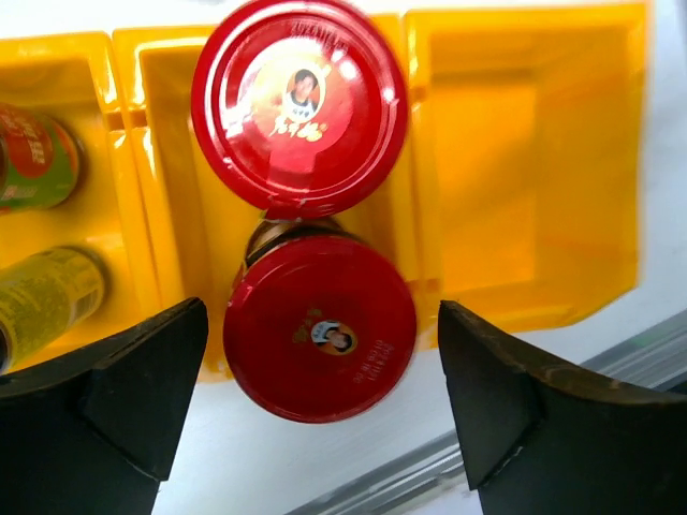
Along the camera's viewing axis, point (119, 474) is 8.5 cm out.
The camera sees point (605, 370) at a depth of 32.4 cm.
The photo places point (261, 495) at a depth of 30.3 cm.
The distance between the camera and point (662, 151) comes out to 29.3 cm.
